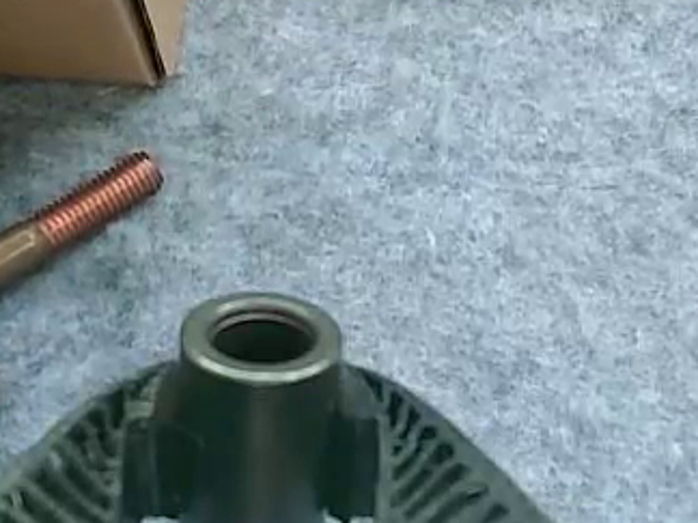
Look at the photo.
Which lies at a shorter distance from the camera: the spot at pixel column 591, row 255 or the black sleeve @ column 255, row 450? Answer: black sleeve @ column 255, row 450
I want to know how far the spot at pixel column 436, row 257 is from the camera. I need it in cm. A rough figure will do. Digits only. Answer: 20
Looking at this photo, what's the depth of the spot at pixel column 587, row 304? I need it in cm. A rough figure will do. Digits only. Answer: 20
Between the spot at pixel column 591, row 255 and the black sleeve @ column 255, row 450, what's the distance? I need it in cm. A rough figure will do. Digits only. Answer: 11
The spot at pixel column 24, row 483 from the spot at pixel column 587, row 304, distance? I need it in cm. A rough figure will do. Digits only. Answer: 13
Camera distance of the spot at pixel column 645, row 108? I need it in cm. A rough figure will do. Digits only. Answer: 22
